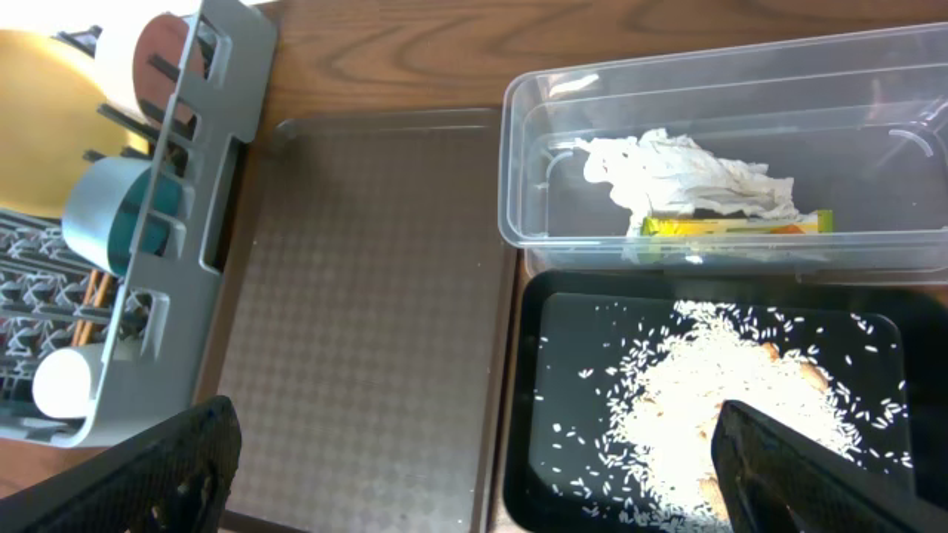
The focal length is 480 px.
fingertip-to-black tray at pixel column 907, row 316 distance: 377 millimetres
